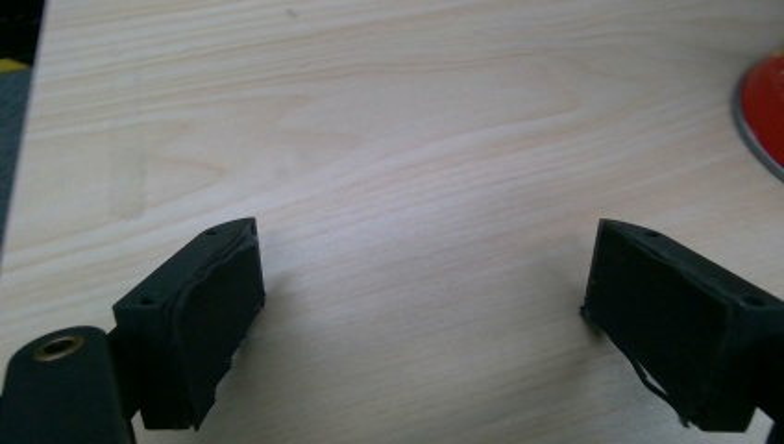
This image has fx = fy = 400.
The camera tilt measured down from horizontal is 62°.
